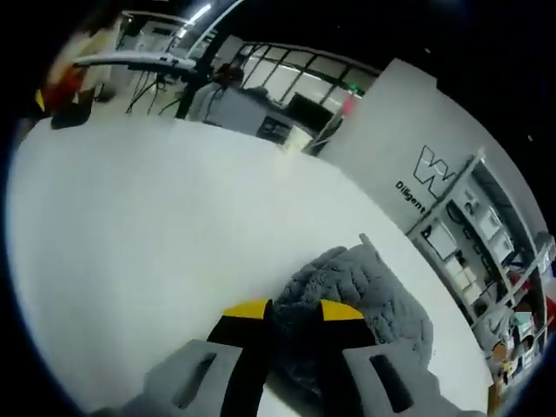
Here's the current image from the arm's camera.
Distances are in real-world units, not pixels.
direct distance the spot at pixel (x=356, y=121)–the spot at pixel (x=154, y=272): 2685 millimeters
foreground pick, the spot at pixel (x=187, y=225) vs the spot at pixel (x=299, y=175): the spot at pixel (x=187, y=225)
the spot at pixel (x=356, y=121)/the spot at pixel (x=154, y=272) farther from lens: the spot at pixel (x=356, y=121)
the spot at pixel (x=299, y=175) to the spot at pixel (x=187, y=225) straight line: 345 millimeters
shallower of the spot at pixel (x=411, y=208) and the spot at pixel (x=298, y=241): the spot at pixel (x=298, y=241)
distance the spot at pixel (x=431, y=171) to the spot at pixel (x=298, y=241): 2441 millimeters
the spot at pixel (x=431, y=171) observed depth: 1772 millimeters
